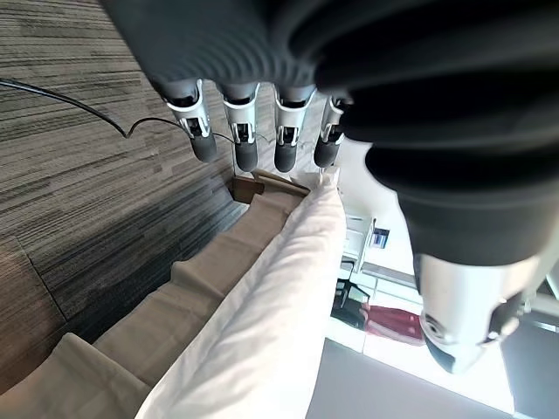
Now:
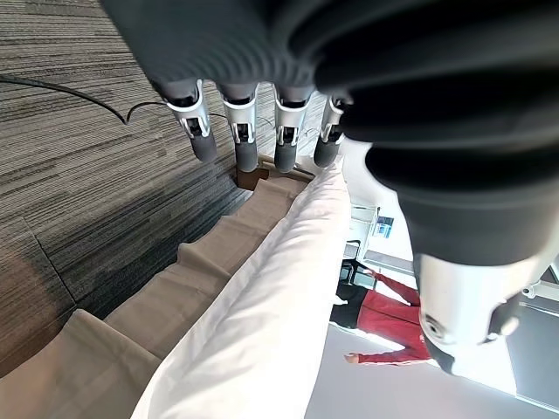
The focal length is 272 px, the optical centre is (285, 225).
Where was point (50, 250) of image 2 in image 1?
[42, 269]
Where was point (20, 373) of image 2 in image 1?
[8, 399]
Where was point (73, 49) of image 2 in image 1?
[68, 69]
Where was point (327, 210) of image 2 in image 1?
[322, 226]
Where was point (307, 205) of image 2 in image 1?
[302, 221]
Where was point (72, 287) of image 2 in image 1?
[64, 305]
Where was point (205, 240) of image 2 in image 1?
[199, 258]
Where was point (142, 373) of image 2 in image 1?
[131, 401]
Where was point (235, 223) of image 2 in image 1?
[230, 240]
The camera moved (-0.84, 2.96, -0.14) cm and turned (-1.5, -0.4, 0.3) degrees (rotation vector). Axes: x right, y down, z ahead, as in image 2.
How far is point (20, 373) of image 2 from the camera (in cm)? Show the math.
Same point in image 1: (8, 399)
Lens distortion: too large to triangulate
Depth ~ 46.0 cm
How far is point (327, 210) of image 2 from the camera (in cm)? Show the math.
Same point in image 1: (322, 226)
Lens distortion: small
Corrected for the turn = (322, 226) rotated by (1.5, 0.4, -0.3) degrees = (324, 219)
Parallax in y = 219 - 210 = 9 px, too small to triangulate
Depth ~ 89.9 cm
